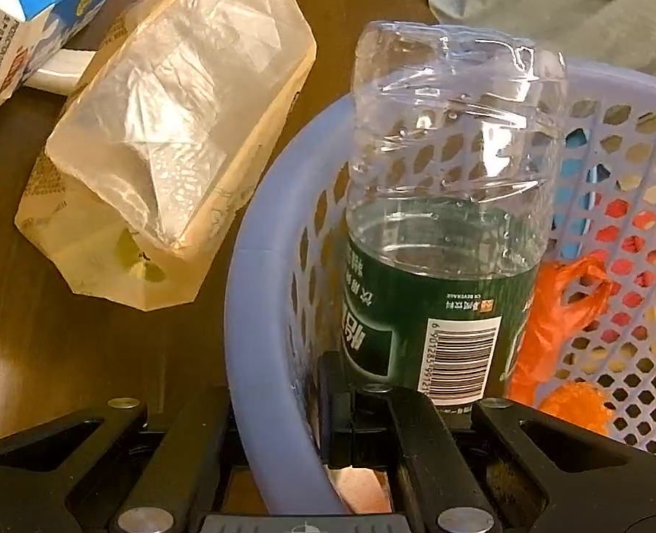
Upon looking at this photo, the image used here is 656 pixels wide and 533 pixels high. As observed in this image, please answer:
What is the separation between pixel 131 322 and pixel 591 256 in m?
0.20

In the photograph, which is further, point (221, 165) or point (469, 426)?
point (221, 165)

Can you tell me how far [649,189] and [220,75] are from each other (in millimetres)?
173

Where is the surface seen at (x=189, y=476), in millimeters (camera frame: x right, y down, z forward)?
(-18, 28, 66)

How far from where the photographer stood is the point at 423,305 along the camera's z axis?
125 millimetres

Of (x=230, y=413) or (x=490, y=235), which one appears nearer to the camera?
(x=230, y=413)

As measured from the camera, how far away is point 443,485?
0.06m

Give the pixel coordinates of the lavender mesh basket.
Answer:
[262,254]

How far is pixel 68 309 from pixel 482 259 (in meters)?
0.16

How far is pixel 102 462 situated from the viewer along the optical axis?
0.224ft

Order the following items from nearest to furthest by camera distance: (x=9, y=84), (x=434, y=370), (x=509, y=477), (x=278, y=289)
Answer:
(x=509, y=477)
(x=278, y=289)
(x=434, y=370)
(x=9, y=84)

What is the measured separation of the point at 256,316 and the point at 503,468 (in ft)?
0.17

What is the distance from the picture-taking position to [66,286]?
0.655ft

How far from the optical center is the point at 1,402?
0.17 m

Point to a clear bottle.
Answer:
(452,203)

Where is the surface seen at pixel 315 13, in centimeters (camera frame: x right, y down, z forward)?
(-0.9, -21.7, 43.1)

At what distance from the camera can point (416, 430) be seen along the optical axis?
0.266ft

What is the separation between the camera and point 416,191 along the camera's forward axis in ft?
0.39

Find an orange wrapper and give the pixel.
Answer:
(560,320)

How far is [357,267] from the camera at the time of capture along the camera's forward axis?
0.13 m
